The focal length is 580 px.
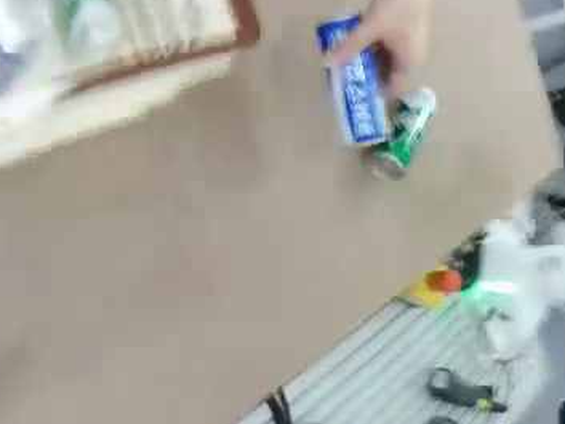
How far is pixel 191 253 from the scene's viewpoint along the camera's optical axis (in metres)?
0.581

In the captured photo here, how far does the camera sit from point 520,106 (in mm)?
997

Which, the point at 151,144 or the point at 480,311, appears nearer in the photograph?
the point at 151,144

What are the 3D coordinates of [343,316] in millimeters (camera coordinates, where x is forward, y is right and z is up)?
(691, 73, -125)

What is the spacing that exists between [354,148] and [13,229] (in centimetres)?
42.3

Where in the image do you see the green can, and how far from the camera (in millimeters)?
[405,133], 721 millimeters

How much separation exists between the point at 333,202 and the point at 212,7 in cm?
34.1

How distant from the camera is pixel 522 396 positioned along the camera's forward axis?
1149 mm

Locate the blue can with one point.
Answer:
[356, 96]

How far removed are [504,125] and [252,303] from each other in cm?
59.2

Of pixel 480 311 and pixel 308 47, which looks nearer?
pixel 308 47

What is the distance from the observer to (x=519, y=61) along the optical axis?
1.007 meters

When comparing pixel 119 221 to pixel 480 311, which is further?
pixel 480 311

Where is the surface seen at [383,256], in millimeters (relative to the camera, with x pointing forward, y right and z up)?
(741, 130, -57)

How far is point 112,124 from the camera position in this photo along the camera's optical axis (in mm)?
545

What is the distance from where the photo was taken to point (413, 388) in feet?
3.116

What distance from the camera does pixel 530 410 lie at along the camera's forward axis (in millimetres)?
1169

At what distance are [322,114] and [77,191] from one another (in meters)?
0.316

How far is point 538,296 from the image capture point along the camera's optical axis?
989mm
